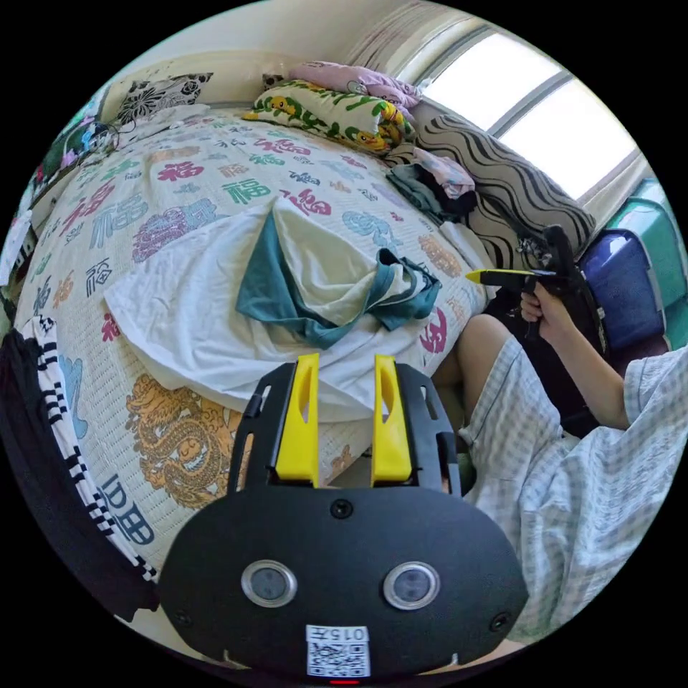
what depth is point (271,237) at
33.6cm
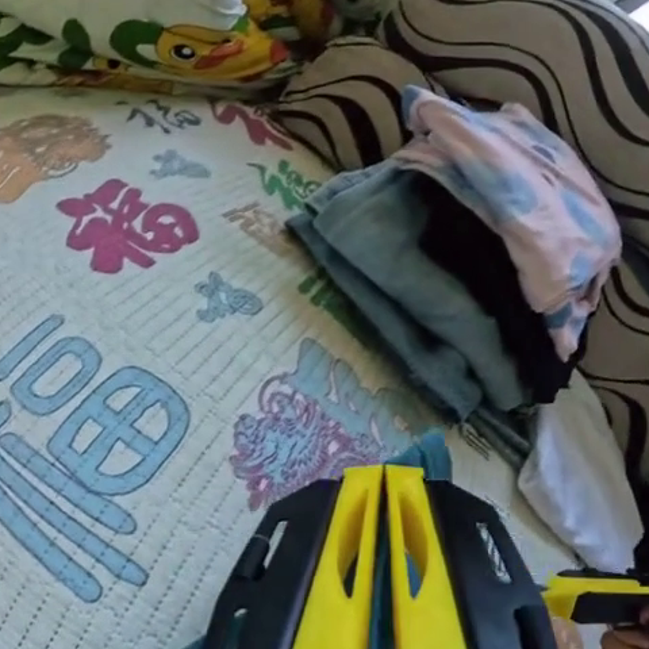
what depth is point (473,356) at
41.0cm
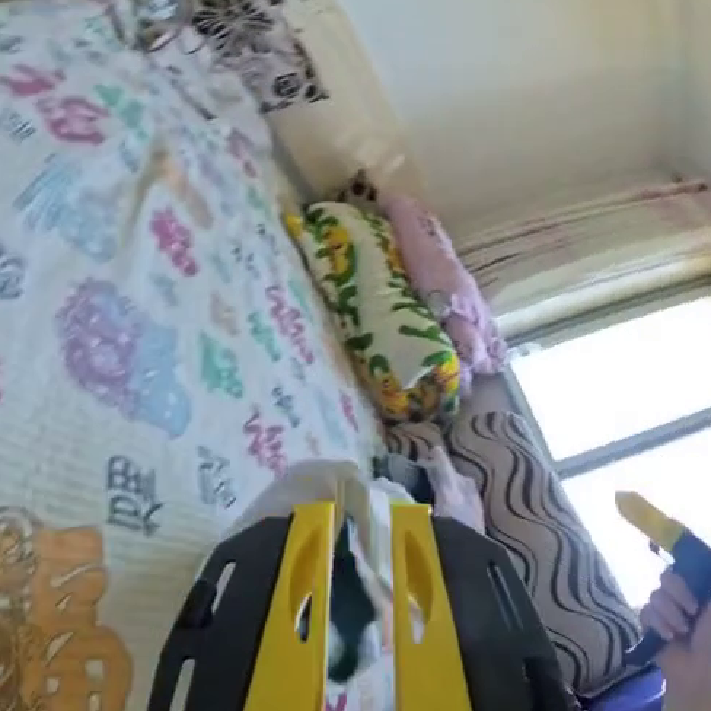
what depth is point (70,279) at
47.6cm
